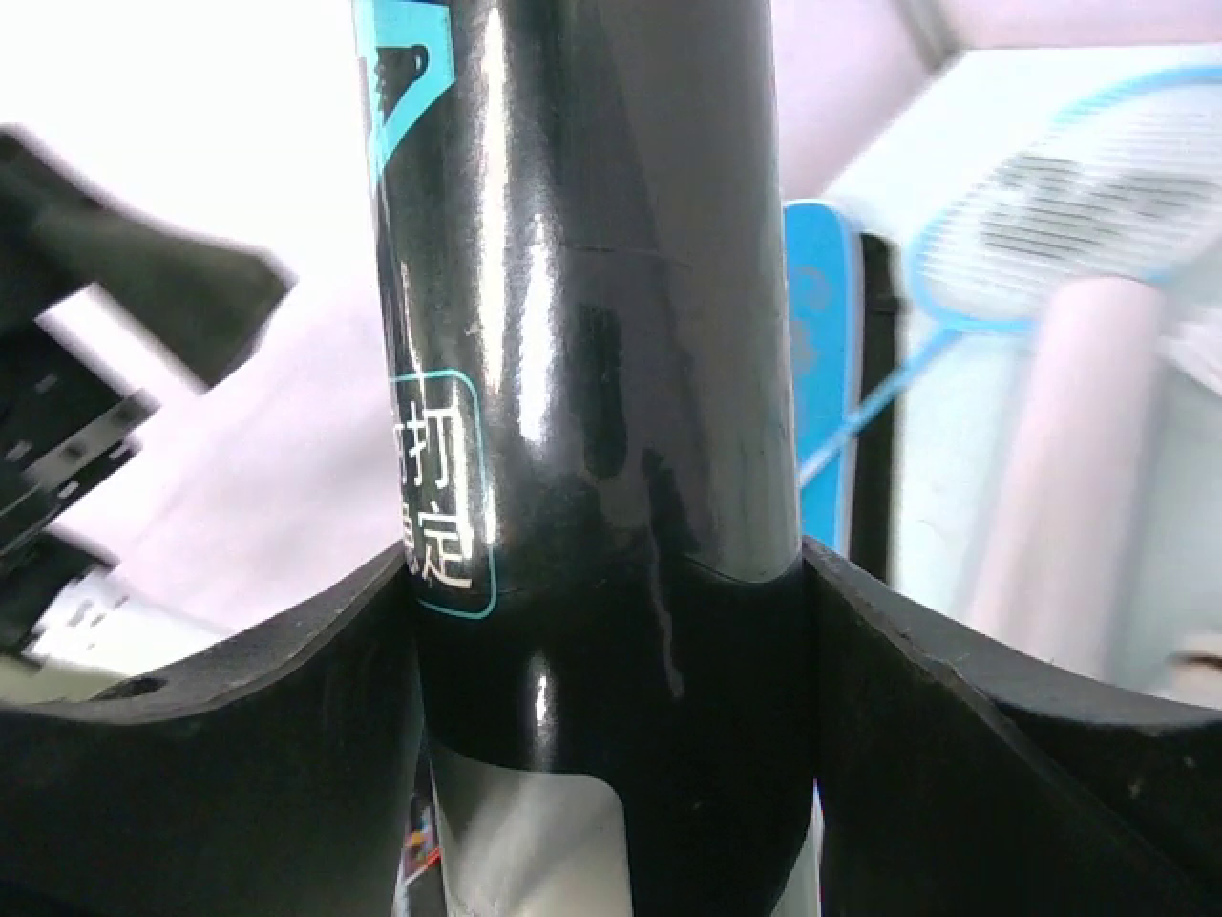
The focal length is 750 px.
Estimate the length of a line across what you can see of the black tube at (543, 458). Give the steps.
Real size ≈ 5.8 cm
Edge pixels: (401, 468), (792, 443)
Size in the image = √((792 - 401)² + (468 - 443)²) = 392 px
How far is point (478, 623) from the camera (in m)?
0.096
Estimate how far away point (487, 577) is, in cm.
10.2
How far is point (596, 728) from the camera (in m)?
0.098
